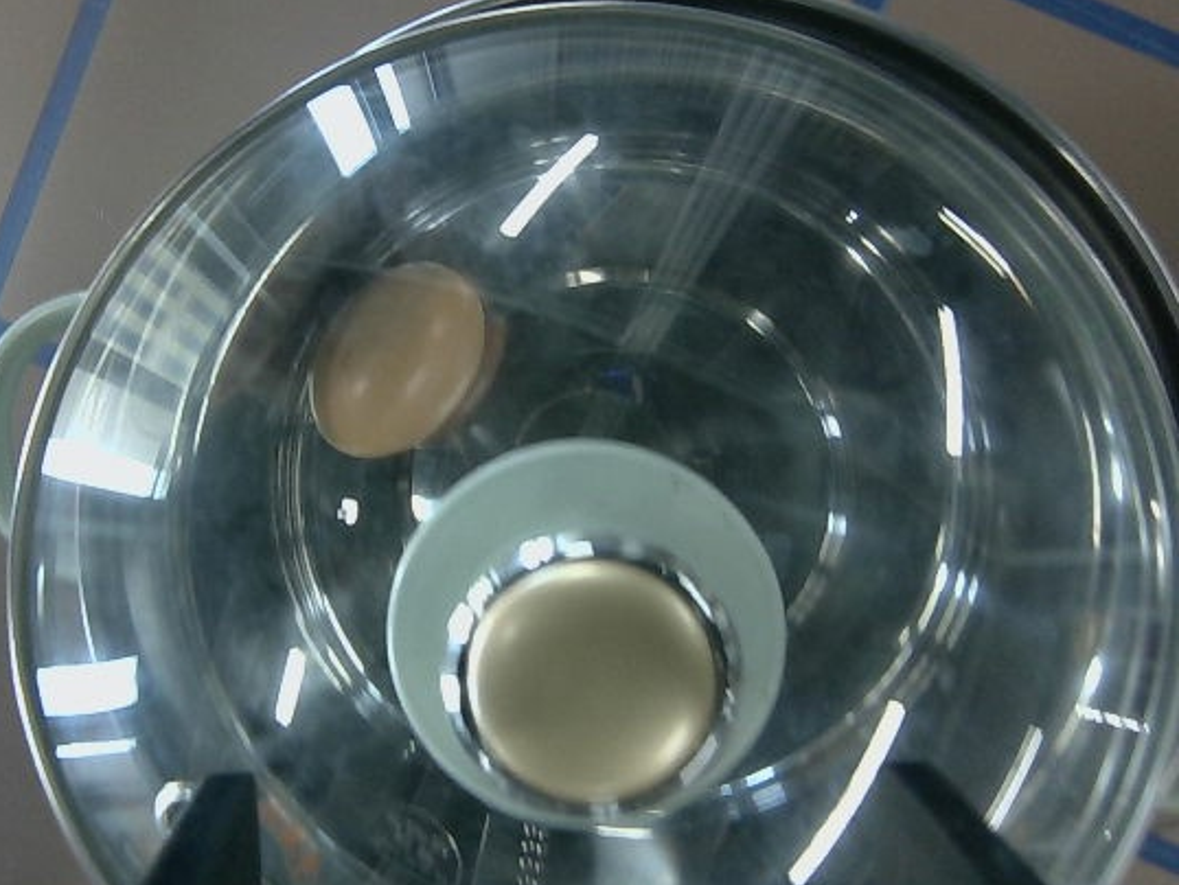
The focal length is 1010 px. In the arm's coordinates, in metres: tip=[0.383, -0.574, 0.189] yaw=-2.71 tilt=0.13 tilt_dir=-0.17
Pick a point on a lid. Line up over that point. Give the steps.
Lid: pixel (665, 491)
Going straight down, the gripper lands at: (559, 789)
Offset right in the picture ≈ 0.016 m
Offset up in the picture ≈ 0.048 m
Picture right, in the arm's axes = (cos(yaw), sin(yaw)) = (cos(-2.71), sin(-2.71)) = (-0.908, -0.418)
Picture up, in the arm's axes = (-sin(yaw), cos(yaw)) = (0.418, -0.908)
Move = offset right · picture right + offset up · picture up = 0.016 · (-0.908, -0.418) + 0.048 · (0.418, -0.908) = (0.006, -0.050) m
New position = tip + move = (0.383, -0.574) + (0.006, -0.050) = (0.389, -0.624) m
Length of the move = √(0.006² + (-0.050)²) = 0.050 m
Lined up already (within 0.02 m)? 0.050 ≥ 0.02, so no
